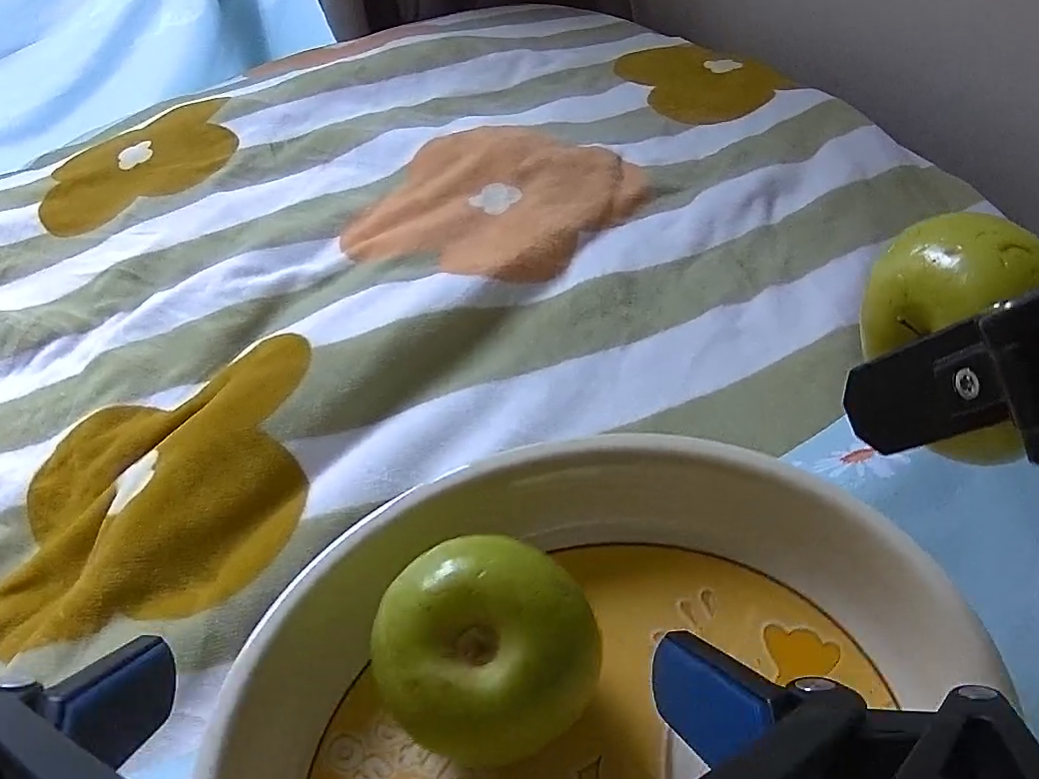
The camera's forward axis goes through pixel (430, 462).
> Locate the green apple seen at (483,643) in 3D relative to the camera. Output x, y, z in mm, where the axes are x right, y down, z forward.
(14, 34, 146)
